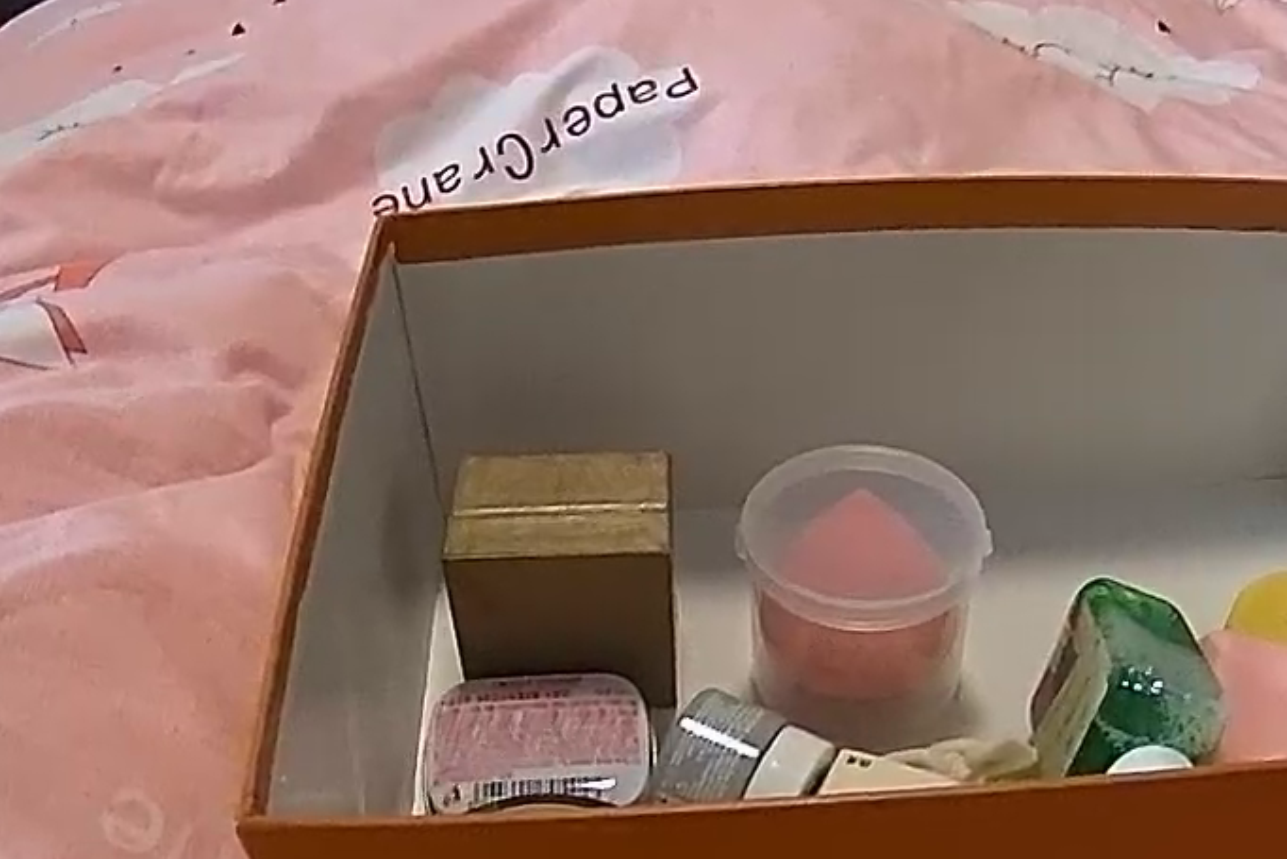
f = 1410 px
Q1. Taking the pink tin at (534, 739) as reference, does the green bottle lie to the right or left of it in the picture?
[A] left
[B] right
A1. [B]

Q2. Seen from the wrist camera, is moving the small grey jar toward the green bottle a move to the right or to the left?
[A] right
[B] left
A2. [A]

Q3. If the gold cube at (565, 571) were picked up and set down at the green bottle, which way would it have moved across the image: left or right?
[A] left
[B] right
A3. [B]

Q4. Does the gold cube at (565, 571) measure less than 1.2 inches in width?
[A] Yes
[B] No
A4. [B]

Q5. is the small grey jar down or up from the gold cube at (565, 571) in the photo? choose one
[A] up
[B] down
A5. [B]

Q6. To put the gold cube at (565, 571) at the pink tin at (534, 739), which way in the frame must it move? Choose up or down.
[A] up
[B] down
A6. [B]

